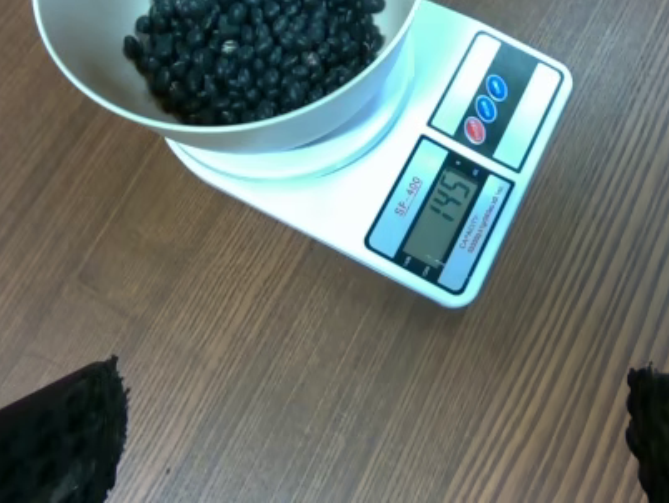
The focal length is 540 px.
Need to align with the beans at (252,19): what's my horizontal and vertical correction, in millimetres? Leave out the unit. Count right and up as positive.
Answer: -68, 37
Is the pointing axis of your fingers within 40 mm of the scale at (471,204)? Return a boolean.
Answer: false
Required end-effector translation to the bowl at (72,62), in millimetres? Leave out the unit. Use signs: + is right and up and forward.
Answer: -130, 28, 152
Would the hand remain short of the beans at (252,19) following a 96 mm forward move along its axis? Return a boolean.
Answer: true
